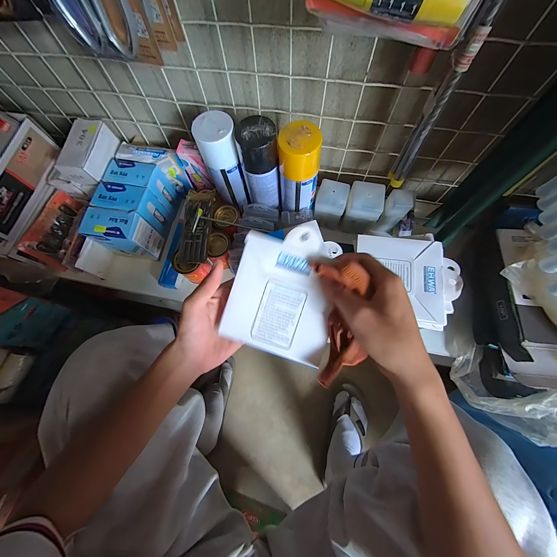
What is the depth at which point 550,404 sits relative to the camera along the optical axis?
0.346 meters

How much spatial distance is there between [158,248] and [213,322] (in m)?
0.297

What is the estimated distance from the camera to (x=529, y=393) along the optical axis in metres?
0.361

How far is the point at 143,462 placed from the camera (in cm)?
33.8

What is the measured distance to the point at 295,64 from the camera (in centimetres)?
33.8

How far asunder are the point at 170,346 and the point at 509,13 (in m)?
0.547

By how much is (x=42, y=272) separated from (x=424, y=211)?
790 millimetres

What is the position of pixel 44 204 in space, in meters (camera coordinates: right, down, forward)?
(-0.473, -0.149, 0.474)

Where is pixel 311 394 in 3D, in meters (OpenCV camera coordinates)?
(0.106, 0.369, 0.745)

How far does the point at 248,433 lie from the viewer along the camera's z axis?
69.4cm

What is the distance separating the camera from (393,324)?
0.217 m

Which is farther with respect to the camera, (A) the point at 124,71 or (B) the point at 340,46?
(A) the point at 124,71

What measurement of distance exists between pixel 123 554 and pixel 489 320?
607mm

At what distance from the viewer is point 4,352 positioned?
0.457m

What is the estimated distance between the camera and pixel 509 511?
0.245 m

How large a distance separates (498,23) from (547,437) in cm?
57.1

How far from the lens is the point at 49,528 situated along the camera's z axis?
0.771 ft

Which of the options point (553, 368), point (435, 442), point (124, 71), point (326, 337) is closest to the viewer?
point (435, 442)

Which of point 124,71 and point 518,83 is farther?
point 124,71

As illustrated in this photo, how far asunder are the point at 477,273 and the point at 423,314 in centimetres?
17.7

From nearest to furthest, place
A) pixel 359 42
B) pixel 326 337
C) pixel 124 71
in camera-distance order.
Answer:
1. pixel 326 337
2. pixel 359 42
3. pixel 124 71

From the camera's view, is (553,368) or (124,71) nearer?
(553,368)

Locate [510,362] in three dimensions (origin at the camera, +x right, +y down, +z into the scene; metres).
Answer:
(0.356, 0.129, 0.359)
